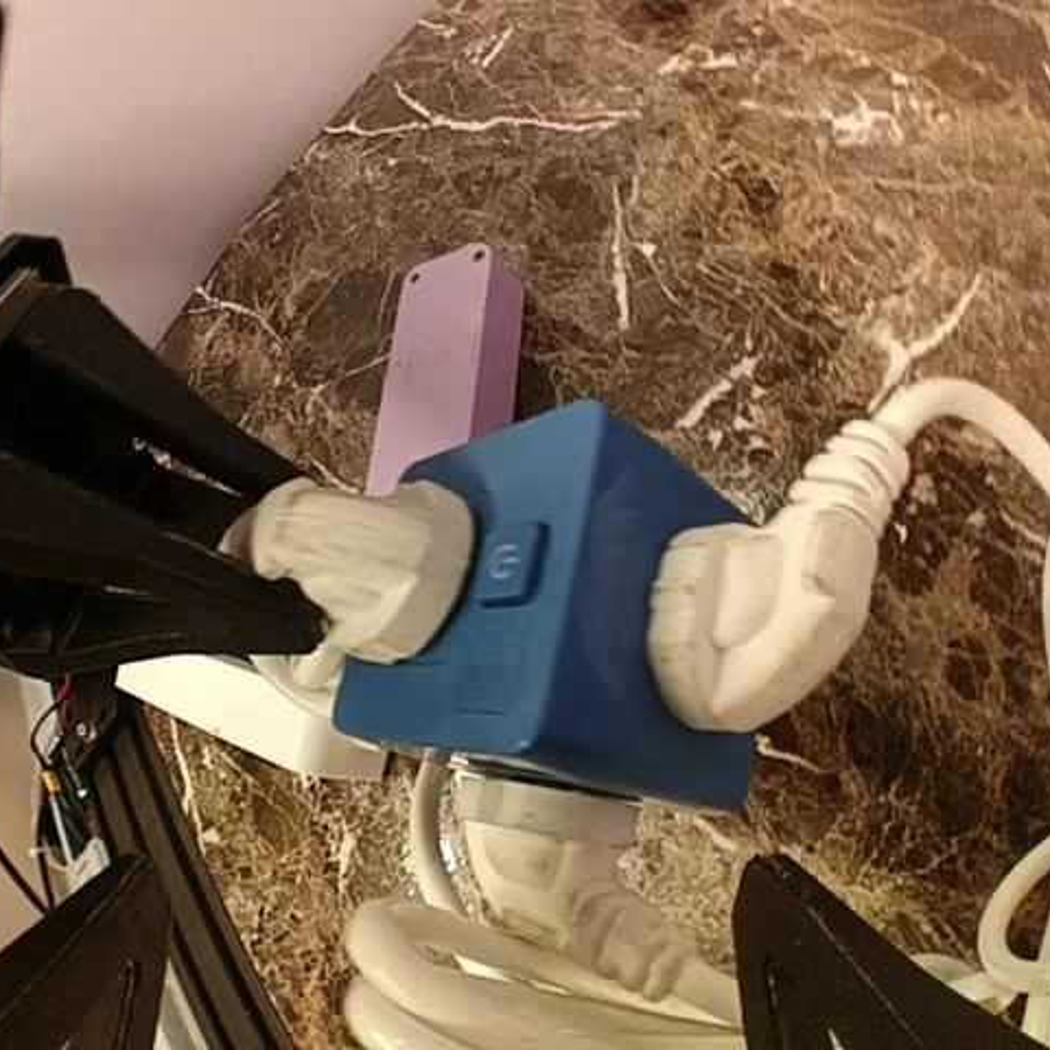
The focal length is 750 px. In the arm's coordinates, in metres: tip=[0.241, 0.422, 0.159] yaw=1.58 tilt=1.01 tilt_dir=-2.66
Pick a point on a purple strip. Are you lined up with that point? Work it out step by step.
Purple strip: at (447, 362)
Spot straight below the gripper: (547, 892)
Error right in the picture: about -0.089 m
Error up in the picture: about 0.197 m
Picture right, in the arm's axes = (cos(yaw), sin(yaw)) = (cos(1.58), sin(1.58)) = (-0.009, 1.000)
Picture up, in the arm's axes = (-sin(yaw), cos(yaw)) = (-1.000, -0.009)
Move = error right * picture right + error up * picture up = -0.089 * (-0.009, 1.000) + 0.197 * (-1.000, -0.009) = (-0.196, -0.091) m
New position = tip + move = (0.241, 0.422) + (-0.196, -0.091) = (0.045, 0.331) m
Distance to move = sqrt((-0.196)^2 + (-0.091)^2) = 0.216 m
Lined up (within 0.02 m)? 0.216 >= 0.02, so no
